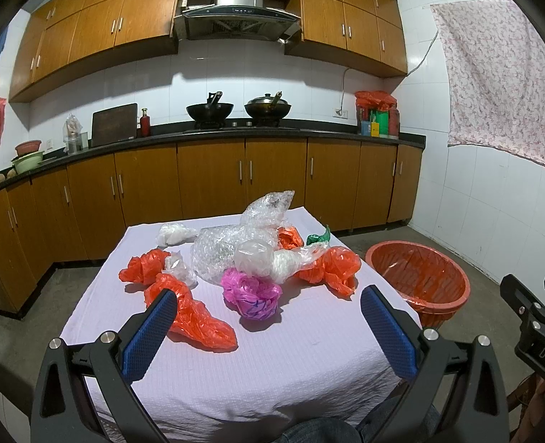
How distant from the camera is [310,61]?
5.094 feet

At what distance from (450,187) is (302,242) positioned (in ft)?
5.428

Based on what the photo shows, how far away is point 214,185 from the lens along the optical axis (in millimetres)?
1206

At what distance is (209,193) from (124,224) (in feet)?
1.865

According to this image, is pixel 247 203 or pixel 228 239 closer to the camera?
pixel 228 239

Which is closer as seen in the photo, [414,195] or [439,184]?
[439,184]

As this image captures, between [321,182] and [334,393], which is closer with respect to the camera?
[334,393]

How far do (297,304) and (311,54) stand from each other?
1.913 m

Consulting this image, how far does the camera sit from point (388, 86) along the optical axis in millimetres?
1721

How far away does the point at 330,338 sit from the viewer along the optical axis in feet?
0.885

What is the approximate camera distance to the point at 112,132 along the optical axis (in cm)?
127.7

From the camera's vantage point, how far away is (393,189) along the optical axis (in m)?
1.582

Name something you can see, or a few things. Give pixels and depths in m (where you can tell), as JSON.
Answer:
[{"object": "crumpled orange bag", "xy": [332, 269], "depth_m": 0.353}, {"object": "tabletop", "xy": [206, 380], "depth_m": 0.203}, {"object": "small white bag", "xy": [172, 234], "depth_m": 0.492}, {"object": "green scrap", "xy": [318, 237]}, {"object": "magenta bag", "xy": [252, 294], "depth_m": 0.271}]

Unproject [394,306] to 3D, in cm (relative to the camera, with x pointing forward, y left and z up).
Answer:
(30.5, -20.3, -14.0)

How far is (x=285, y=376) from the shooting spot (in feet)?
0.709

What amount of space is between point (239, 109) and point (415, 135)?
1.547m

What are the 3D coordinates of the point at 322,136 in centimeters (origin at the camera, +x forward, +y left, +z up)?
(126.2, -30.8, 52.1)

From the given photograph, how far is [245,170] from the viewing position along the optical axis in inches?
48.25
